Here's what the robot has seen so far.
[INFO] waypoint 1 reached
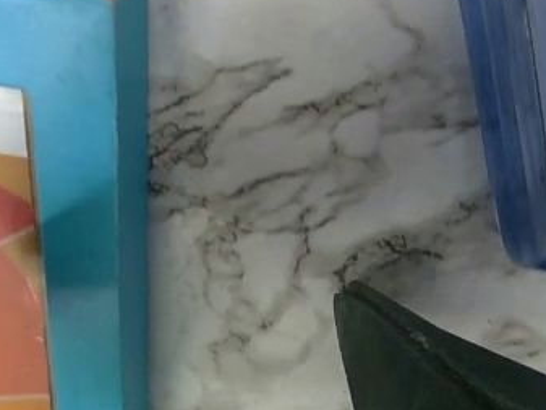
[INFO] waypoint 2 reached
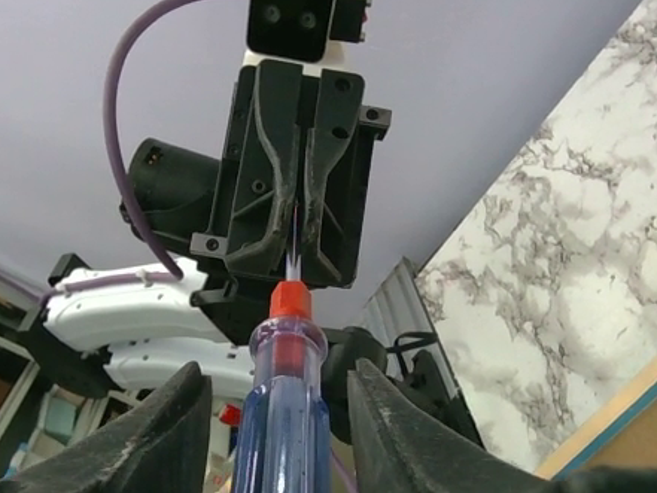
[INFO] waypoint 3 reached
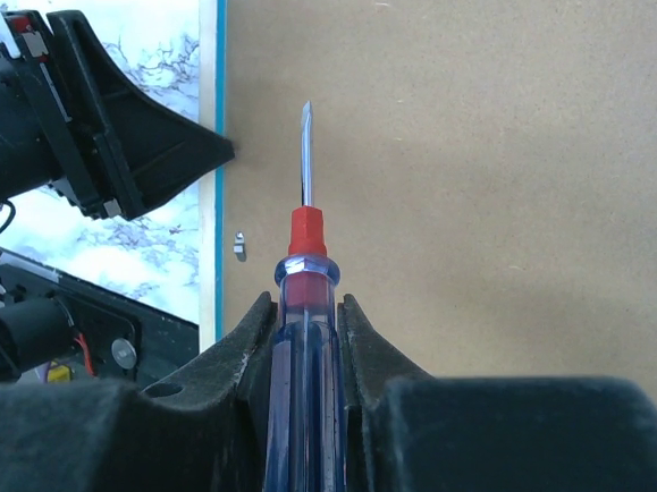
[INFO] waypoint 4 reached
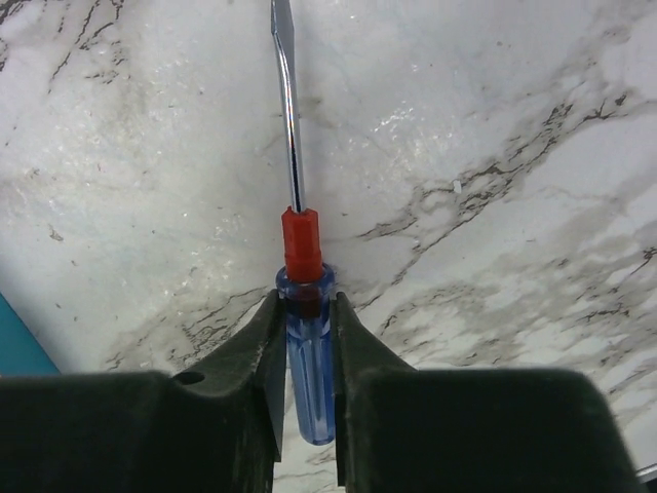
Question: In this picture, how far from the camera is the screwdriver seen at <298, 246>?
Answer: Somewhere near 4.7 inches.

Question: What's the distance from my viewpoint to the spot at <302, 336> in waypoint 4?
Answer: It's 5.0 inches away.

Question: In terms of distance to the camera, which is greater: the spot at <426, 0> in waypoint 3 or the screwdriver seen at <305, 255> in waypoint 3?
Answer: The spot at <426, 0> in waypoint 3 sits farther back.

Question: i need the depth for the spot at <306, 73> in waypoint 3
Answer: 11.0 inches from the camera.

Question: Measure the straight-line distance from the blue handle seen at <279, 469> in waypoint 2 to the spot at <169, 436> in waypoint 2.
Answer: 1.0 inches or so.

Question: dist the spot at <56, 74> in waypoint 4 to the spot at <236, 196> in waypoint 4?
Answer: Roughly 2.5 inches in a straight line.

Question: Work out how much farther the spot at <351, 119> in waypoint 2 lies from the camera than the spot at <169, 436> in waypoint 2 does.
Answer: The spot at <351, 119> in waypoint 2 is farther by 6.5 inches.

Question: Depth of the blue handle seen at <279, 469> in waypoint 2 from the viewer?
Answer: The blue handle seen at <279, 469> in waypoint 2 sits about 4.4 inches away.

